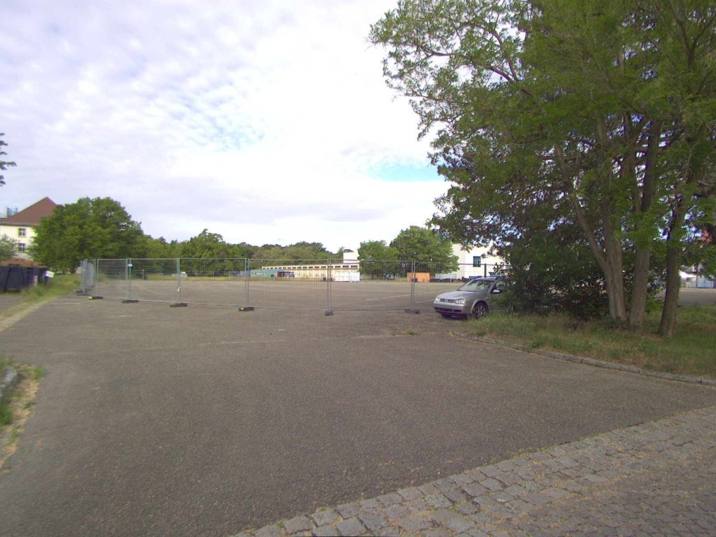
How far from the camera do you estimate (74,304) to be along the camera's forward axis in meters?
17.8

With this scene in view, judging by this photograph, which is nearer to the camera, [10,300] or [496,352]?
[496,352]

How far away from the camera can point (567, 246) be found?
42.2 ft

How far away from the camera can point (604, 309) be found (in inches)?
457

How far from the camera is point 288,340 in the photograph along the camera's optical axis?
31.8 ft

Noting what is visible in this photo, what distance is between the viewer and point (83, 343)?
28.8 feet

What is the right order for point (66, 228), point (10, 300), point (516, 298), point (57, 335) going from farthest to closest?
point (66, 228) > point (10, 300) > point (516, 298) > point (57, 335)

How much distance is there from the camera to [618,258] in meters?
10.7

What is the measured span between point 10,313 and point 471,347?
582 inches

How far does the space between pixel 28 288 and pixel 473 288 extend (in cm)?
2360

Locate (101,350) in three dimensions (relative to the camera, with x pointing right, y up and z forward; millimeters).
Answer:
(-4751, -1462, 8032)

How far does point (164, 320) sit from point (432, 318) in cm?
845

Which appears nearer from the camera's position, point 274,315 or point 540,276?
point 540,276

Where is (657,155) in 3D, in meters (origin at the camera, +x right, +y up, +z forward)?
(4.34, 1.58, 6.53)

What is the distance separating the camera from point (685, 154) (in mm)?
6886

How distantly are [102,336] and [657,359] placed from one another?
10.9m

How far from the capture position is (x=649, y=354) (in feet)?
26.1

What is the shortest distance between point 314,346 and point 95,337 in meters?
4.95

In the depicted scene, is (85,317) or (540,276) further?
(85,317)

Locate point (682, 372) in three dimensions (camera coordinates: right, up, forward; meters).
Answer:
(5.21, -1.61, 7.22)

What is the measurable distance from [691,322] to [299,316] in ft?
38.1

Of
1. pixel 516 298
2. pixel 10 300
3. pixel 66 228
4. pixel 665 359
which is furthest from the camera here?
pixel 66 228

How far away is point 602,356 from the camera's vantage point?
8150 millimetres
